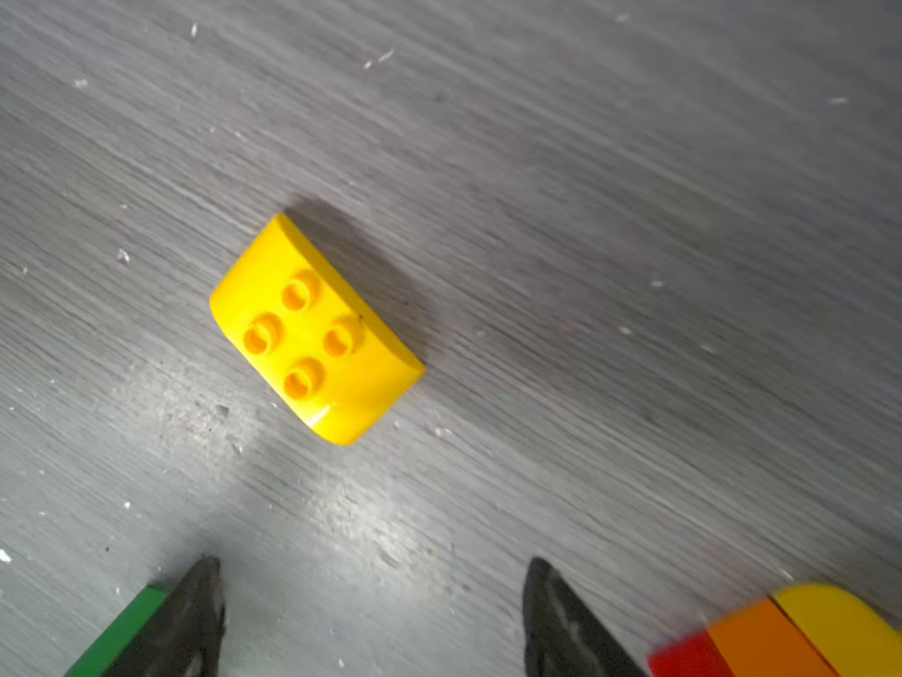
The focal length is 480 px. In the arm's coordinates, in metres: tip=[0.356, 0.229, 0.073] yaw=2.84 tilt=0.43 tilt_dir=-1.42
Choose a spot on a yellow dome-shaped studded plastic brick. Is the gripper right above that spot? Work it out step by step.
Yellow dome-shaped studded plastic brick: at (296, 319)
Spot straight below the gripper: (420, 465)
Gap right in the picture ≈ -0.032 m
Gap up in the picture ≈ 0.043 m
Picture right, in the arm's axes = (cos(yaw), sin(yaw)) = (cos(2.84), sin(2.84)) = (-0.955, 0.297)
Picture up, in the arm's axes = (-sin(yaw), cos(yaw)) = (-0.297, -0.955)
Move = gap right × picture right + gap up × picture up = -0.032 × (-0.955, 0.297) + 0.043 × (-0.297, -0.955) = (0.018, -0.051) m
New position = tip + move = (0.356, 0.229) + (0.018, -0.051) = (0.374, 0.178) m
Length of the move = √(0.018² + (-0.051)²) = 0.054 m
Lined up (within 0.02 m)? 0.054 ≥ 0.02, so no
